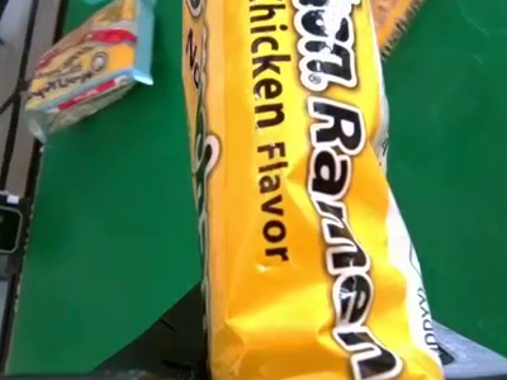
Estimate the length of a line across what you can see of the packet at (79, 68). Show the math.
True span ≈ 11.9 cm
Endpoints: (29, 94), (152, 31)
Span in the image = sqrt((152 - 29)^2 + (94 - 31)^2) = 138 px
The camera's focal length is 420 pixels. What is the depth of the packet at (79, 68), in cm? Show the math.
Distance from the camera = focal length * true span / span in the image = 420 * 11.9 / 138 = 36.2 cm
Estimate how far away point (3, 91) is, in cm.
228.7
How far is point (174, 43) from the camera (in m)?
0.368
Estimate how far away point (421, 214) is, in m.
0.232
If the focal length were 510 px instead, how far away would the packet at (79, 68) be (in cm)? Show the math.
Distance from the camera = focal length * true span / span in the image = 510 * 11.9 / 138 = 44.0 cm
